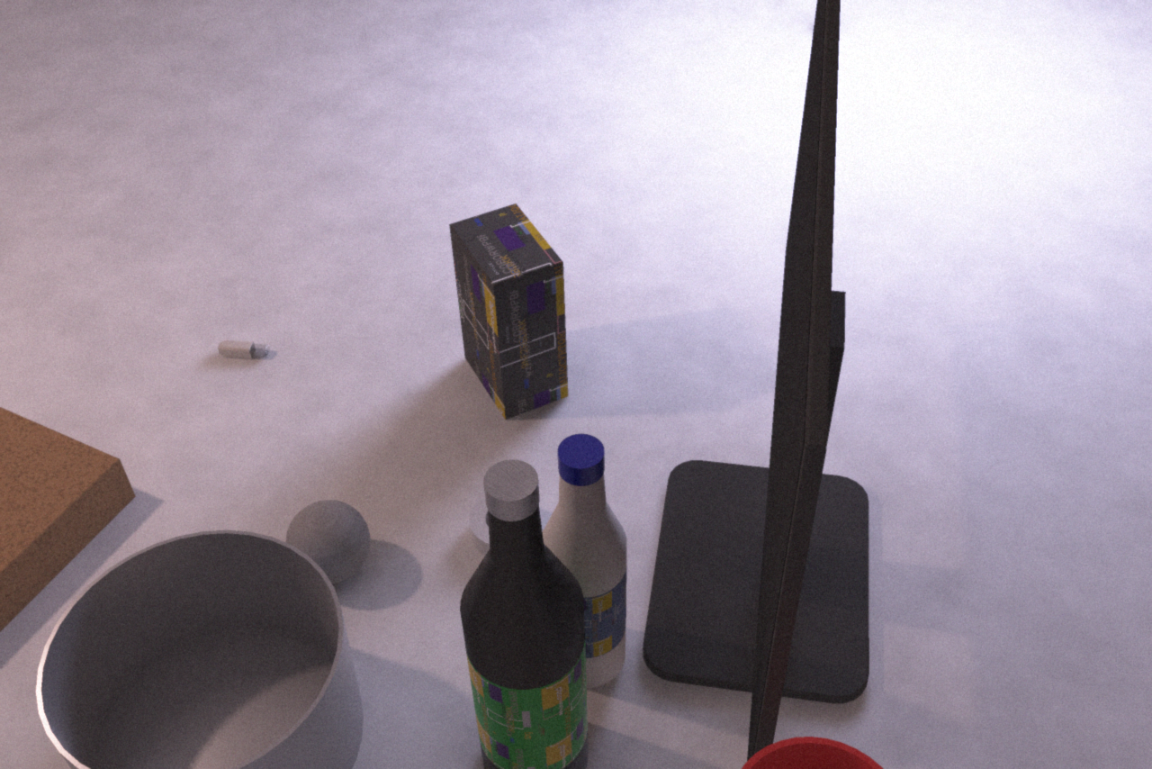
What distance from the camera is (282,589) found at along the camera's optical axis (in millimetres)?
913

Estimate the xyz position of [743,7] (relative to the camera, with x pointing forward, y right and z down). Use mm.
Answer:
(1658, 229, -514)

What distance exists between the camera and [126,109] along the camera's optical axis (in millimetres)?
1507

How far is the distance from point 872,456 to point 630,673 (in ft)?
1.014

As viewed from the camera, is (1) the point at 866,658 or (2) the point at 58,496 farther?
(2) the point at 58,496

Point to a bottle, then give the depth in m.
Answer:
(525, 636), 0.711 m

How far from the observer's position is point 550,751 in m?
0.800

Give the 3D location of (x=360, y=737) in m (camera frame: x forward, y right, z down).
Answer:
(0.881, -0.156, 0.255)

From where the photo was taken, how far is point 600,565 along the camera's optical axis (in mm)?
814

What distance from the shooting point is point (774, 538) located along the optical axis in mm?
670

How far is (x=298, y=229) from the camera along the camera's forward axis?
1325mm

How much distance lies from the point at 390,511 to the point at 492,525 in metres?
0.380

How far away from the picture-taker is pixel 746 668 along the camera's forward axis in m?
0.910

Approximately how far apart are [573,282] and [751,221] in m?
0.215

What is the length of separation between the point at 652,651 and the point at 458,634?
0.153m

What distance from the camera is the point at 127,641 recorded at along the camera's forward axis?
0.899m

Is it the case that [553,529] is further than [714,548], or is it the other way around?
[714,548]
